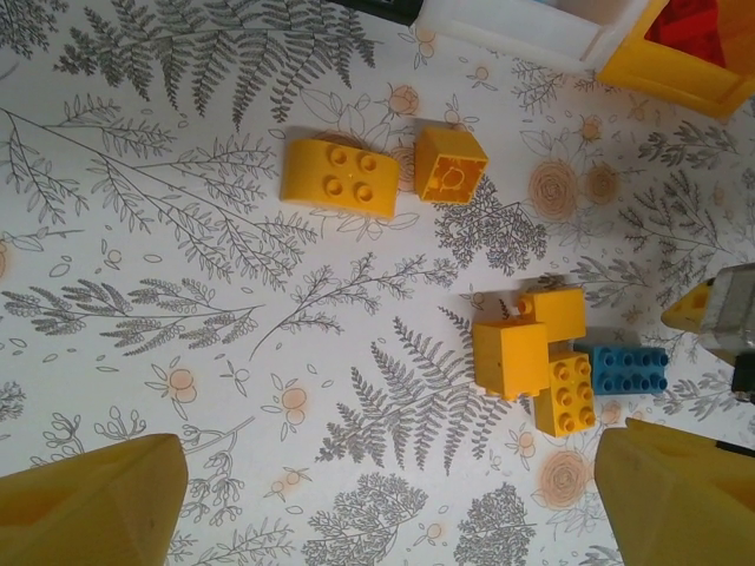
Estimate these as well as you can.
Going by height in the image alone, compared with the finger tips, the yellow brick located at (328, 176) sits higher.
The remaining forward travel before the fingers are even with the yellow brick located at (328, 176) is 16.5cm.
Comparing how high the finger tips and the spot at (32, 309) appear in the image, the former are lower.
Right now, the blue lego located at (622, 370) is 26.1cm from the gripper tips.
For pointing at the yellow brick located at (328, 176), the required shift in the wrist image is up.
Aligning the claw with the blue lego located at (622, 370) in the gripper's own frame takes 15.6cm right and 11.1cm down.
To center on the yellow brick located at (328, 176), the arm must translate left.
